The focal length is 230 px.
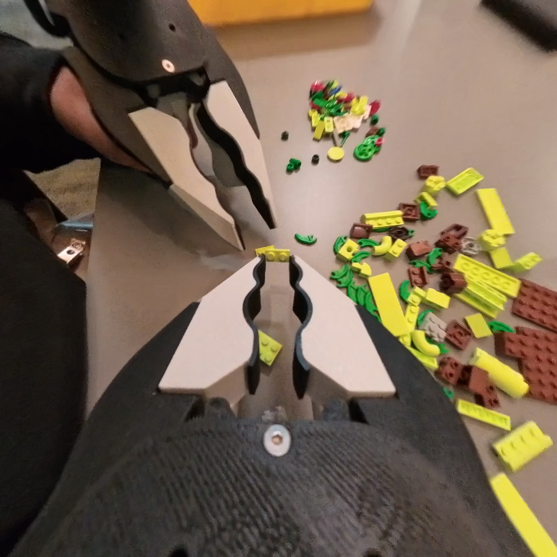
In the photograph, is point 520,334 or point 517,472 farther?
point 520,334

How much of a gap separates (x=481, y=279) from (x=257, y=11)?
0.423m

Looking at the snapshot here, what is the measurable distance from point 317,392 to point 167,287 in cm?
16.2

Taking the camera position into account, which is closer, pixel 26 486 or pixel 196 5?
pixel 26 486

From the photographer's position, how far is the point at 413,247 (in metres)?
0.193

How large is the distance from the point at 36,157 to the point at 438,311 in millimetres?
372

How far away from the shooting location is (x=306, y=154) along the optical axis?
24.2 cm

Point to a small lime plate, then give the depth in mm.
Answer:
[276, 255], 156 mm

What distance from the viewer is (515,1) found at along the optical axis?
0.299 meters

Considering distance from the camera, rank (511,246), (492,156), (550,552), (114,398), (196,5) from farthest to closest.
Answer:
1. (196,5)
2. (492,156)
3. (511,246)
4. (550,552)
5. (114,398)

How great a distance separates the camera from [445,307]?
17.7 cm

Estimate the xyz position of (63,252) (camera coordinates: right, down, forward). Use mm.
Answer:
(-212, -26, 230)

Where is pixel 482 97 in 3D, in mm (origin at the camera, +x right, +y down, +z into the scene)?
(233, -208, 267)

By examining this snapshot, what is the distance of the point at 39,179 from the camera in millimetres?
1123

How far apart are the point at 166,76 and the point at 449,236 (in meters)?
0.231

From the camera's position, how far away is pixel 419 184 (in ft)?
0.744

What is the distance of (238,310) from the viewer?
9.0cm

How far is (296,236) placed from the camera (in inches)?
8.09
